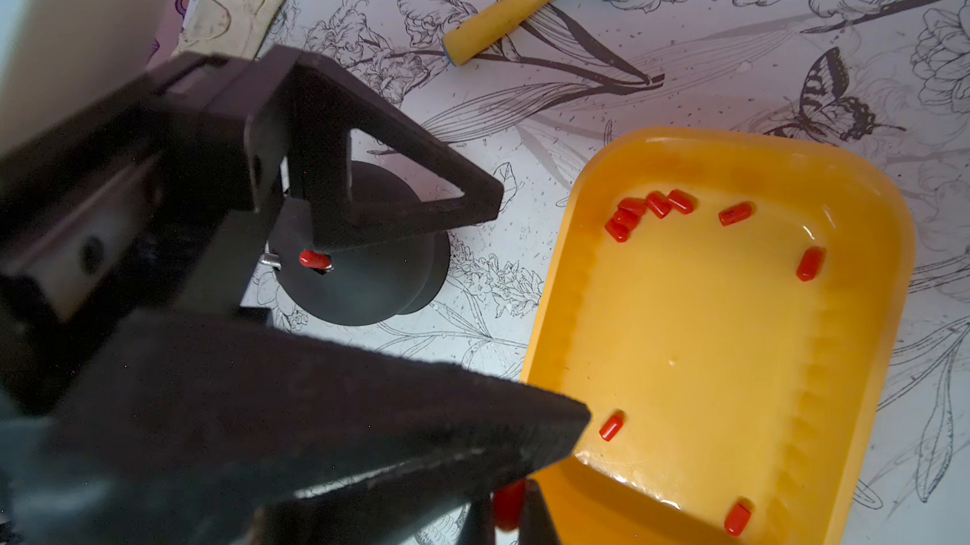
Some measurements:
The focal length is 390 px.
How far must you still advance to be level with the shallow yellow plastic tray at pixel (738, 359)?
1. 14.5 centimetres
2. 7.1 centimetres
1. 14.5 centimetres

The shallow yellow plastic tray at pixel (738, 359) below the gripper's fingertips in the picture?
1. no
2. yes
1. no

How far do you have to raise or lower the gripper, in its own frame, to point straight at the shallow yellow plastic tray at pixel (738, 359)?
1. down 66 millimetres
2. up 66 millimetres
1. down 66 millimetres

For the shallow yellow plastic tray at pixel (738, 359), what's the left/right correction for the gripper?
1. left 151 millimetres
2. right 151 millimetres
2. right 151 millimetres

